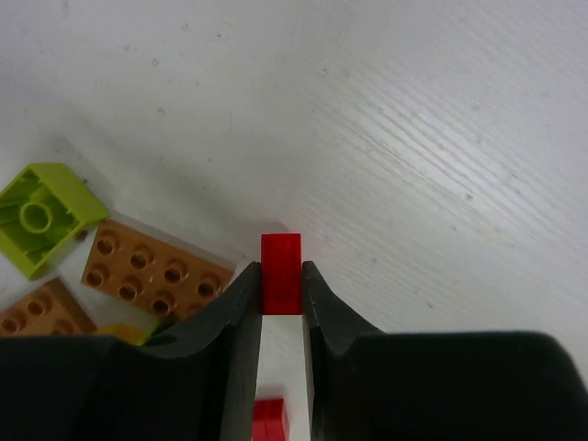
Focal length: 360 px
How far does the camera sit from the surface at x=248, y=104 (cm)? Round it. Spell it out.
Sixteen centimetres.
How far does the camera sit from the surface at x=232, y=417 (cm)? Round it. Spell it out.
Nine centimetres.
How far does the camera sit from the surface at x=299, y=319 (cm)? Round it. Spell it out.
Seventeen centimetres.
How far does the camera sit from the surface at x=219, y=62 (cm)? Round it. Spell it out.
Fifteen centimetres.
How far does the camera sit from the surface at x=225, y=39 (cm)? Round it. Spell it out.
Fifteen centimetres.
